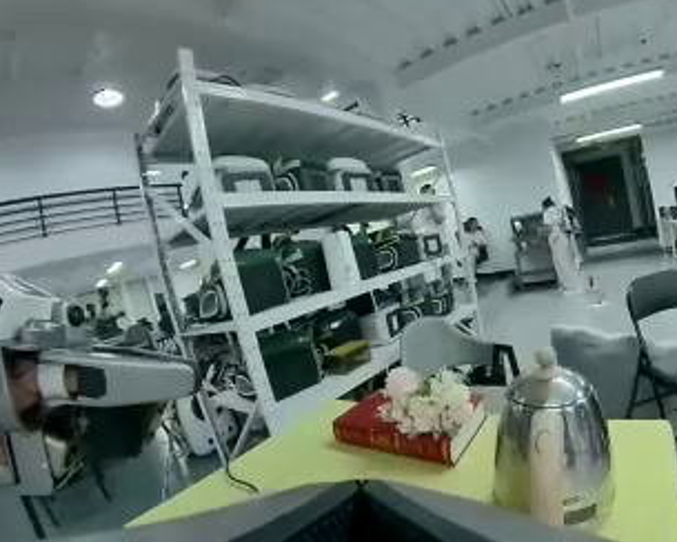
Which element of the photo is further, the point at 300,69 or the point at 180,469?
the point at 300,69

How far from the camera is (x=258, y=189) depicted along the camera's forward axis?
1.479m

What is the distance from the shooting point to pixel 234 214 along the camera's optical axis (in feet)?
4.220

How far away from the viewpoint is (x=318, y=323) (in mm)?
1669

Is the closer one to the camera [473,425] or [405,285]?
[473,425]

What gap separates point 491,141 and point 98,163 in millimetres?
7261

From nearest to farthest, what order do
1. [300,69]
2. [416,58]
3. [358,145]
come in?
1. [358,145]
2. [300,69]
3. [416,58]

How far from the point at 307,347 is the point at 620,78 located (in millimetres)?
4237

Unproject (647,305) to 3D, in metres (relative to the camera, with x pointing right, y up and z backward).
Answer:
(1.392, -0.114, -1.175)

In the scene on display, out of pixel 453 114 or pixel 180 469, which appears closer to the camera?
pixel 180 469

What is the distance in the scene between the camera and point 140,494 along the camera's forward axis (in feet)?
4.615

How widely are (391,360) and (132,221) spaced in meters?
6.737

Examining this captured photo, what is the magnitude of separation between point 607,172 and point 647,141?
0.846 meters

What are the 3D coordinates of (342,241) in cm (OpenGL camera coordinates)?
(1.9, 13.5, -150.7)

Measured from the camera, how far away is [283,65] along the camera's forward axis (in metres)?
2.443

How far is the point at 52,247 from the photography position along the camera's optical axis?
5262 mm

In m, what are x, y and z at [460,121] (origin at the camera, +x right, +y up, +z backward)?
(1.715, 2.197, -4.555)

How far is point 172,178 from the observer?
729.8cm

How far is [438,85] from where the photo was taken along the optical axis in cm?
361.6

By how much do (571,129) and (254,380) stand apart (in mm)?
6102

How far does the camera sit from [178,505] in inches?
21.76

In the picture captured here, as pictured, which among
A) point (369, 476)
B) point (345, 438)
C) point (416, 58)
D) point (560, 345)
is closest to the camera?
point (369, 476)

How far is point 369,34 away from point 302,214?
6.281 feet
